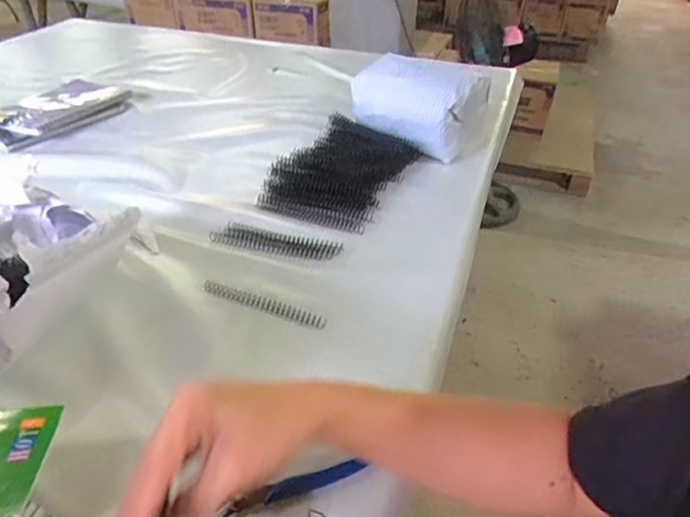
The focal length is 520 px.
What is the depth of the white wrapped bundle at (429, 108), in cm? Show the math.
Edges: (351, 79), (473, 138)
Actual size ≈ 23.0 cm
Size in the image = √((473 - 351)² + (138 - 79)²) = 136 px
Depth = focal length · actual size / size in the image = 520 · 23.0 / 136 = 87.9 cm
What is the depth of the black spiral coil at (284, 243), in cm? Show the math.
Edges: (213, 231), (337, 255)
Actual size ≈ 15.9 cm
Size in the image = √((337 - 213)² + (255 - 231)²) = 126 px
Depth = focal length · actual size / size in the image = 520 · 15.9 / 126 = 65.6 cm
